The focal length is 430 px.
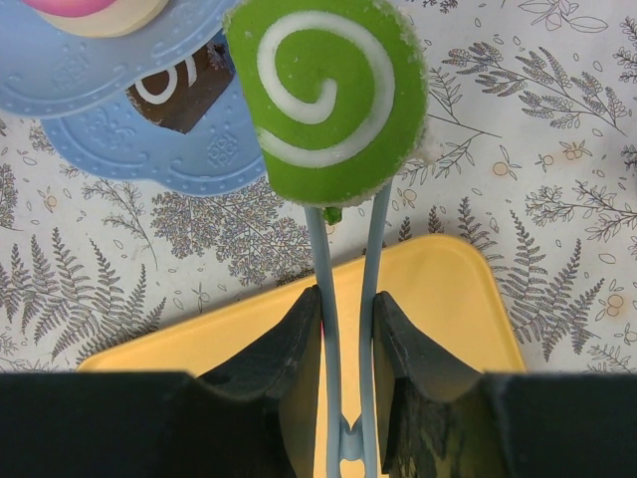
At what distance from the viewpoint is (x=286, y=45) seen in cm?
10.6

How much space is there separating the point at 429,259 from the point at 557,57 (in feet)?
0.45

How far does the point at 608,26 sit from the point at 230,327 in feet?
0.97

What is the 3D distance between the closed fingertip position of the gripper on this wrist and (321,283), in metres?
0.01

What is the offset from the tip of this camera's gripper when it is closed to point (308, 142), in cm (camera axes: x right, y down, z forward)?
(-1.3, -4.4, -3.9)

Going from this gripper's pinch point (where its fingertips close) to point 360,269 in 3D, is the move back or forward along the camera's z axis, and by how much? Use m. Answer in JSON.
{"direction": "forward", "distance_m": 0.124}

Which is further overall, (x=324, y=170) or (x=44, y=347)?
(x=44, y=347)

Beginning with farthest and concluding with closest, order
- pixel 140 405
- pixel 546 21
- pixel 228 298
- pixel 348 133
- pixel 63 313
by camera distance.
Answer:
pixel 63 313
pixel 228 298
pixel 546 21
pixel 348 133
pixel 140 405

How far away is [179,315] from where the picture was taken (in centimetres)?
31.0

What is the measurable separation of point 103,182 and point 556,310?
0.31m

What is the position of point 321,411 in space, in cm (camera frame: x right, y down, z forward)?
(0.3, 11.6, 28.8)

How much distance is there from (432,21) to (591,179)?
0.433ft

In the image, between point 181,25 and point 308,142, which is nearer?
point 308,142

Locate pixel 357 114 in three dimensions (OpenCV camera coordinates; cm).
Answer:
(1.0, -3.1, 10.7)

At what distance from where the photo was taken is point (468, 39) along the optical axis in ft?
0.81

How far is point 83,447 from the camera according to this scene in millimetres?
31

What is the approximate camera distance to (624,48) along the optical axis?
0.749ft

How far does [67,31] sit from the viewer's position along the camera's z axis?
0.566ft

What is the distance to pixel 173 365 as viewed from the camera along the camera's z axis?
0.31 m

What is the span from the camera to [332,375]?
157mm

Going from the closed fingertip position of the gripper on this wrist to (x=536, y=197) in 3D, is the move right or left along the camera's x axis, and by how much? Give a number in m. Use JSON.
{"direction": "right", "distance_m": 0.120}

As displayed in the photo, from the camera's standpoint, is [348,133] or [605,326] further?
[605,326]

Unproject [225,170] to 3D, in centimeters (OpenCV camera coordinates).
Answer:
(-5.7, -4.2, 27.1)

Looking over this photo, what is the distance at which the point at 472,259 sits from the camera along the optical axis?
25.5 cm

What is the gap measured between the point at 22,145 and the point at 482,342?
34.3 cm

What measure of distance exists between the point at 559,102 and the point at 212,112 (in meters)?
0.21

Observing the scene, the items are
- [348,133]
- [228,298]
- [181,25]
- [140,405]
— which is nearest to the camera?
[140,405]
